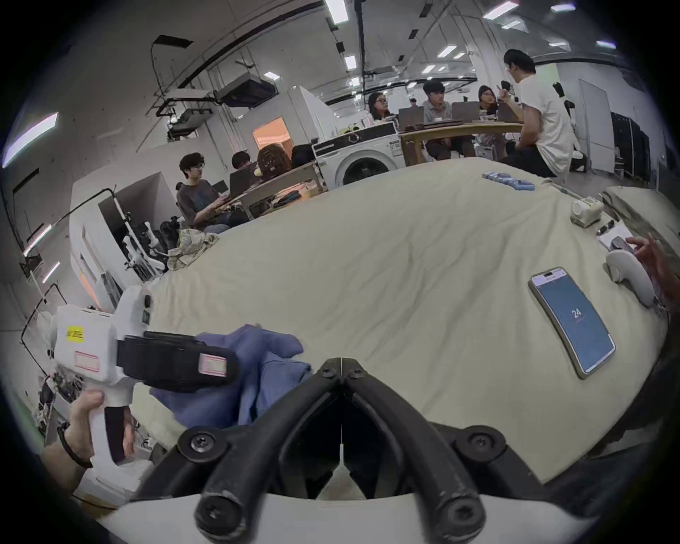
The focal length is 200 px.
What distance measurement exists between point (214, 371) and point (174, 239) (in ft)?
17.03

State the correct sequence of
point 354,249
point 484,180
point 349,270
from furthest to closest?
point 484,180 → point 354,249 → point 349,270

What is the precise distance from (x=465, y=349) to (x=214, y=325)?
43.1cm

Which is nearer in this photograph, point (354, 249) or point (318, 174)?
point (354, 249)

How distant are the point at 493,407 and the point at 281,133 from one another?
6946mm

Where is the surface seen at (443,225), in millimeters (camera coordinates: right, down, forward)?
(209, -95, 363)

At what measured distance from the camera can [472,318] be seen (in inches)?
7.60

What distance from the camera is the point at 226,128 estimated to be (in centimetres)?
444.5

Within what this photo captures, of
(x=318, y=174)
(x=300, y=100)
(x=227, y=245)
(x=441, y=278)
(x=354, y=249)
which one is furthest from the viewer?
(x=300, y=100)

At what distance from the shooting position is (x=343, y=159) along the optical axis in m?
1.25

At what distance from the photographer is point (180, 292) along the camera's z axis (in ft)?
1.94

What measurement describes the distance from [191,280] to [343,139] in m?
1.22

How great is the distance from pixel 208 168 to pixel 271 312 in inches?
254.32

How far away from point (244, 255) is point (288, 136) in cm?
629.5

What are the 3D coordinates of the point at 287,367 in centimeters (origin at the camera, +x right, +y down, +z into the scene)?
(-5.8, 10.4, 20.1)

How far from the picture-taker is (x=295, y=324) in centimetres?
28.8

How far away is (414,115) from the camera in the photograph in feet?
4.27

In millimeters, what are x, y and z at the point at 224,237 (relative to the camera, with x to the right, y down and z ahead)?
(-684, -209, 1061)

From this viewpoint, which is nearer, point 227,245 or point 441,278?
point 441,278

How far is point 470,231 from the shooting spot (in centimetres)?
31.6

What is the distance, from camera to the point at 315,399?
0.07 m

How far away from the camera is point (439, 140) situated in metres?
1.64

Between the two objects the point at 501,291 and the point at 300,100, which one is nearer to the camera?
the point at 501,291
